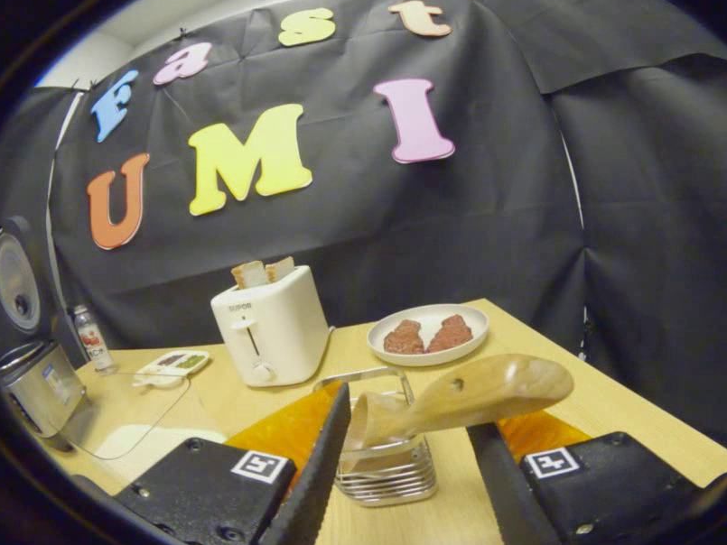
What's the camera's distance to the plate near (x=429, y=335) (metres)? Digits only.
0.479

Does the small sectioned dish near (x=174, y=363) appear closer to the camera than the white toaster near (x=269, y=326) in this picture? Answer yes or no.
no

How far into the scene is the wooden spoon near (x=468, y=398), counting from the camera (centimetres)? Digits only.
9.2

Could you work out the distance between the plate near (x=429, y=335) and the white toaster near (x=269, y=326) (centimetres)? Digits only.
26.0

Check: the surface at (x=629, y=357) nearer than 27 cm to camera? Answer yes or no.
no

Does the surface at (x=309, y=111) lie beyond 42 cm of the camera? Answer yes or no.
yes

